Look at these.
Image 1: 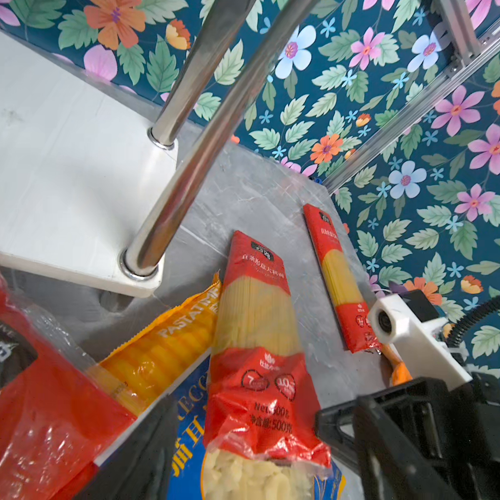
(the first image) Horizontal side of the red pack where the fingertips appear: left
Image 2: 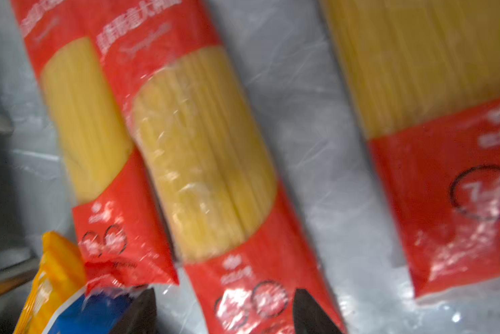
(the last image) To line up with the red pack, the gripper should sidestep right.
